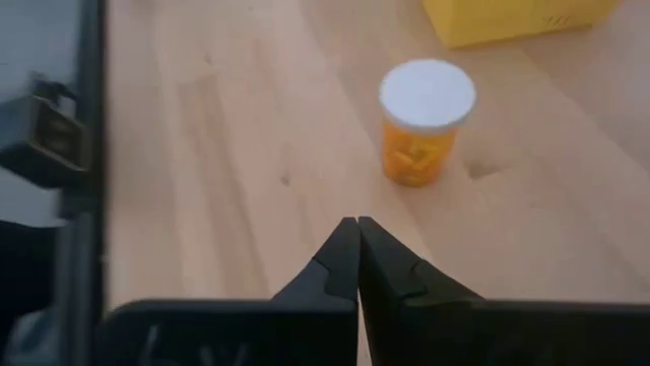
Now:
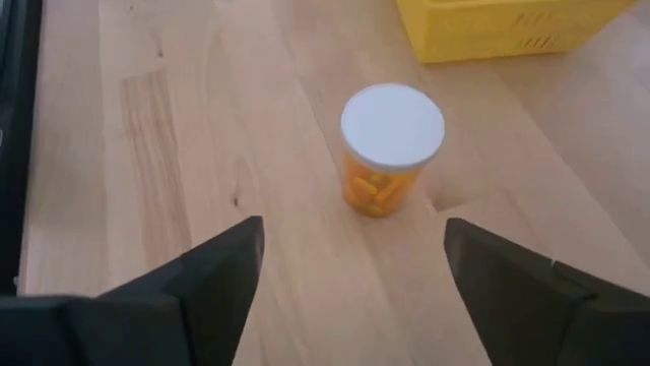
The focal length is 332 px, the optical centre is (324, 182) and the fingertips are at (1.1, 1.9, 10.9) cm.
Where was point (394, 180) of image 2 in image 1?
[430, 152]
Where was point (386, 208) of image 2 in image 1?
[425, 177]
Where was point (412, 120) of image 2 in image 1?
[445, 88]
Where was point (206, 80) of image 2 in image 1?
[251, 80]
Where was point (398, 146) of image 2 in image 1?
[434, 109]
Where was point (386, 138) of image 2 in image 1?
[422, 105]
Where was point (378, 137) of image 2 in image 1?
[415, 105]
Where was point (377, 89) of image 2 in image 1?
[412, 64]
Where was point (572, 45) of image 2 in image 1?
[595, 15]
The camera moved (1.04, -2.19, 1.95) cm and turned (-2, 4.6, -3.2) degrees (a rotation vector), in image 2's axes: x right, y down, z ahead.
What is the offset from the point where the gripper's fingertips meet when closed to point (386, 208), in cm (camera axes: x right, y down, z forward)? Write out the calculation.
Match in image 1: (425, 177)
Lens distortion: small
With the camera's turn undone = (425, 177) rotated by (2, -4.6, 3.2) degrees = (397, 170)
Shift in y = 170 - 208 = -38 px
Pixels from centre = 170 - 182 = -12 px
Depth = (focal length * move down - pixels from centre * move ahead) / shift = (332 * (-2.19) - (-12) * 1.95) / (-38) = (-727.08 - (-23.4)) / (-38) = -703.68 / (-38) = 18.5 cm
Right of the camera = (x - centre x) * depth / focal length = (386 - 324) * 18.5 / 332 = 3.5 cm
Down from the camera = (y - centre y) * depth / focal length = (208 - 182) * 18.5 / 332 = 1.4 cm
Offset = (right, down, depth) - fingertips = (3.5, 1.4, 18.5) - (1.1, 1.9, 10.9) = (2.4, -0.5, 7.6) cm
Between the fingers? no
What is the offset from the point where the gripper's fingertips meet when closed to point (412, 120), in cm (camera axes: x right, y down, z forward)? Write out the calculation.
Match in image 1: (445, 88)
Lens distortion: small
With the camera's turn undone = (445, 88) rotated by (2, -4.6, 3.2) degrees = (422, 84)
Shift in y = 84 - 120 = -36 px
Pixels from centre = 84 - 182 = -98 px
Depth = (focal length * move down - pixels from centre * move ahead) / shift = (332 * (-2.19) - (-98) * 1.95) / (-36) = (-727.08 - (-191.1)) / (-36) = -535.98 / (-36) = 14.9 cm
Right of the camera = (x - centre x) * depth / focal length = (412 - 324) * 14.9 / 332 = 3.9 cm
Down from the camera = (y - centre y) * depth / focal length = (120 - 182) * 14.9 / 332 = -2.8 cm
Offset = (right, down, depth) - fingertips = (3.9, -2.8, 14.9) - (1.1, 1.9, 10.9) = (2.8, -4.7, 4.0) cm
Between the fingers? no
